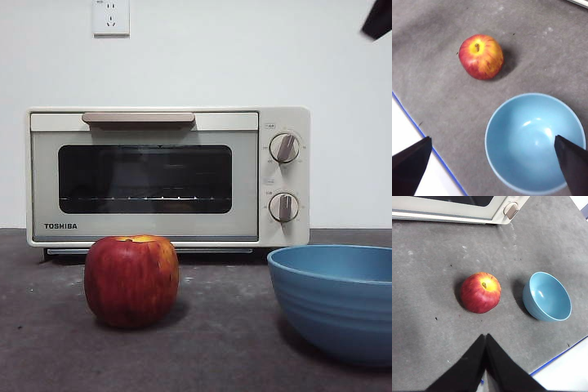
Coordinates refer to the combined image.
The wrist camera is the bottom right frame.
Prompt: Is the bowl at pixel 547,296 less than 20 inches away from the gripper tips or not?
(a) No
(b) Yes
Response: b

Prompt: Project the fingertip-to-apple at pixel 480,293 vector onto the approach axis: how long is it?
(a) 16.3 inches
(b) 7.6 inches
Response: b

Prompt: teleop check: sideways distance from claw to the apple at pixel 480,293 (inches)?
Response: 0.4 inches to the left

